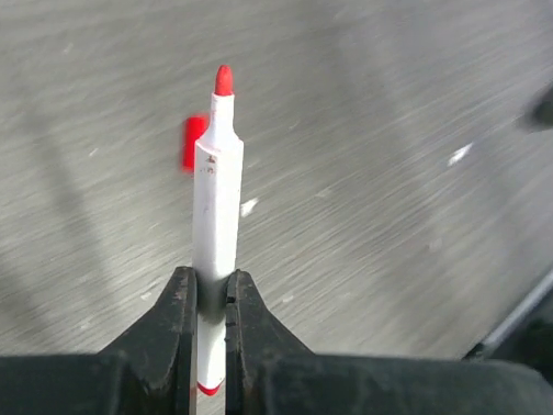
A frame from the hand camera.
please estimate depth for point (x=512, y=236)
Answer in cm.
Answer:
47.9
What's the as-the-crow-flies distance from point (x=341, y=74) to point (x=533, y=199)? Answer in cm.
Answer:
27.9
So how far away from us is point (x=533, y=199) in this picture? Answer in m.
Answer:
0.513
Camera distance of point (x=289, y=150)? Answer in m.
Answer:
0.313
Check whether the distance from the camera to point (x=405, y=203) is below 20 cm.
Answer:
no
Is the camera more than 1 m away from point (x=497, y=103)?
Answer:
no
